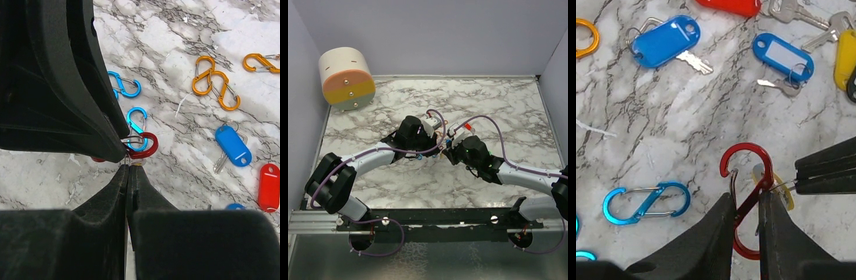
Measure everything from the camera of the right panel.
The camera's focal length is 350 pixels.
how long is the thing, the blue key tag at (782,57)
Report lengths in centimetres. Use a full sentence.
The true length of the blue key tag at (782,57), not its pixel size, is 4.8 centimetres.
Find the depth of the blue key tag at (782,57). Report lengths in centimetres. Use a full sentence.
The blue key tag at (782,57) is at a depth of 25.2 centimetres.
